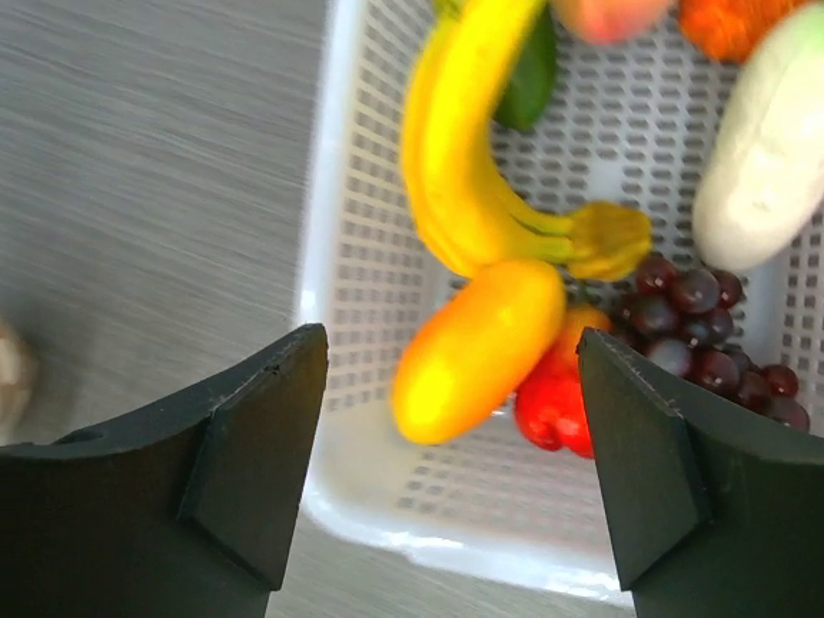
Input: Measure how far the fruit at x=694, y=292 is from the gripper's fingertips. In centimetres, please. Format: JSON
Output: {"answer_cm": 14.7}
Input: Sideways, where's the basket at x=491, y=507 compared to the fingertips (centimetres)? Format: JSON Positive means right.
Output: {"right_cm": 1.7}
